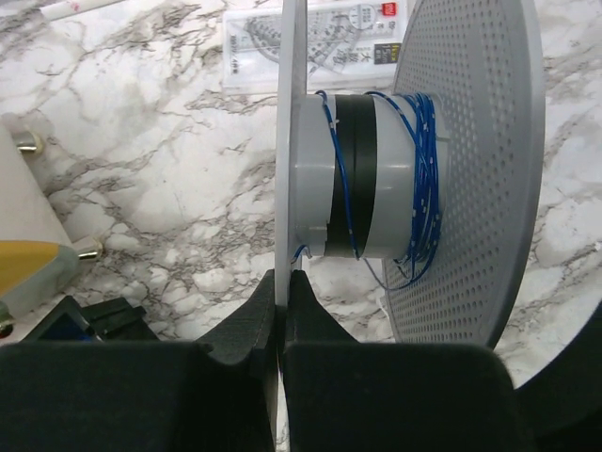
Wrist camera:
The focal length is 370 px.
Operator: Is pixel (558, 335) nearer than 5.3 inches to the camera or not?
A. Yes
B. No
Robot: B. No
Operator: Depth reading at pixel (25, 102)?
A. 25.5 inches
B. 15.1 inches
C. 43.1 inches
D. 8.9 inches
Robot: B. 15.1 inches
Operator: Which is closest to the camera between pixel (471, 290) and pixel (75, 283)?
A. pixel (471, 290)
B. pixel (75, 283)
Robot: A. pixel (471, 290)
